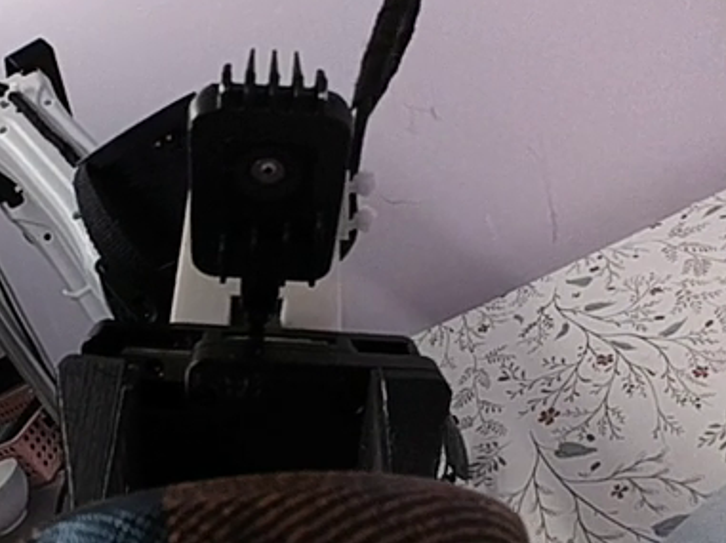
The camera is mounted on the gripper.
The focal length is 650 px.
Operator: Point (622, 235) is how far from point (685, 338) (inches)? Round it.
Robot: That's roughly 12 in.
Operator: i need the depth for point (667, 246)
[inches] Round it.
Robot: Looks like 25 in.
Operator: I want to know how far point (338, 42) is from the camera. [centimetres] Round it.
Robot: About 68 cm.
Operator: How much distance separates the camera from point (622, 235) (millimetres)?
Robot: Close to 779 mm.
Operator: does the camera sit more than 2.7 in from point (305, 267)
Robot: Yes.
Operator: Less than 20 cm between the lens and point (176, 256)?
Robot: No.
